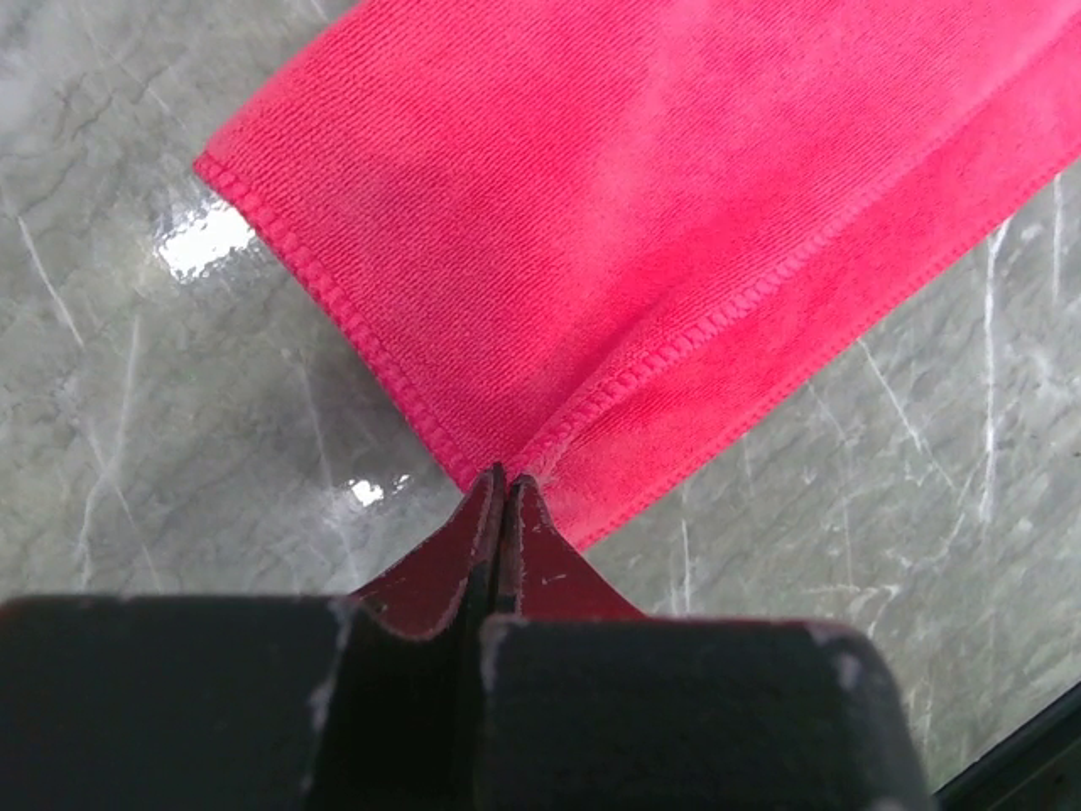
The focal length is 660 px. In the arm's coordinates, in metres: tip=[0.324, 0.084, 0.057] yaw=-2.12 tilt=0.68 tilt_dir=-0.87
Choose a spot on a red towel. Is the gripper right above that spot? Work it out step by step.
Red towel: pixel (595, 223)
Where the gripper would land: (488, 447)
Gap right in the picture: about 0.031 m
Gap up in the picture: about 0.059 m
Picture right, in the arm's axes = (cos(yaw), sin(yaw)) = (cos(-2.12), sin(-2.12)) = (-0.522, -0.853)
Picture up, in the arm's axes = (-sin(yaw), cos(yaw)) = (0.853, -0.522)
Move = gap right * picture right + gap up * picture up = 0.031 * (-0.522, -0.853) + 0.059 * (0.853, -0.522) = (0.034, -0.057) m
Goal = tip + move = (0.324, 0.084) + (0.034, -0.057) = (0.358, 0.027) m
Distance to move = sqrt(0.034^2 + (-0.057)^2) = 0.066 m
Lined up (within 0.02 m)? 0.066 >= 0.02, so no
